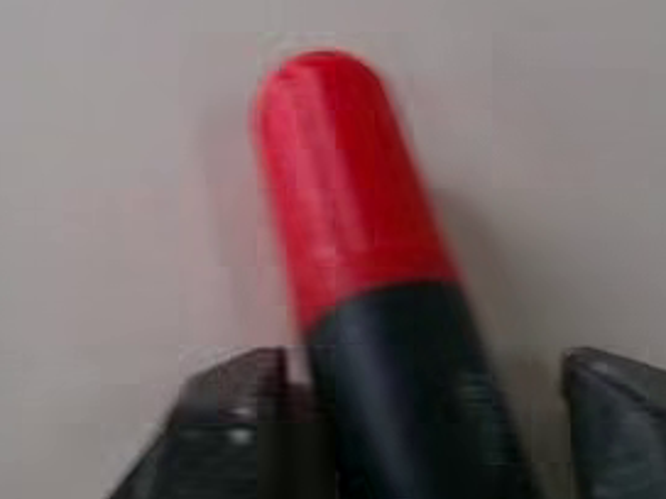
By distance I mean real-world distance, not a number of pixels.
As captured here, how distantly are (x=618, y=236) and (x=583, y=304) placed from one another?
11 millimetres

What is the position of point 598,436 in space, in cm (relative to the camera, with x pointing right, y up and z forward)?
(2.5, -1.8, 9.0)

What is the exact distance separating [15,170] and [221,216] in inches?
1.04

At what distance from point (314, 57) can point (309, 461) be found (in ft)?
0.164

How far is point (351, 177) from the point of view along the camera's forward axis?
110 mm

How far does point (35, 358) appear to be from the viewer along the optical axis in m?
0.104

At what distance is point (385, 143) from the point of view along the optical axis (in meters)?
0.113

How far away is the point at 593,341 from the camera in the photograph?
101 mm

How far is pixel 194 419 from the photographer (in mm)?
82

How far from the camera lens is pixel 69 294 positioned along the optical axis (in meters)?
0.107

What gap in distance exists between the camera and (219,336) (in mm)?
102

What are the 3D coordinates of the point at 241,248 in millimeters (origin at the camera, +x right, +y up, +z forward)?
(-10, 0, 108)

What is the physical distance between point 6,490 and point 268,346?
0.098 ft

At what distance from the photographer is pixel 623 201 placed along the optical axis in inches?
4.47

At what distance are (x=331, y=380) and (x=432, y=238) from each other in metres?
0.020

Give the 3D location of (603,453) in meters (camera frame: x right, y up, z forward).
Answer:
(0.025, -0.019, 0.088)

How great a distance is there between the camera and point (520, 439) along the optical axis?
9.5 cm
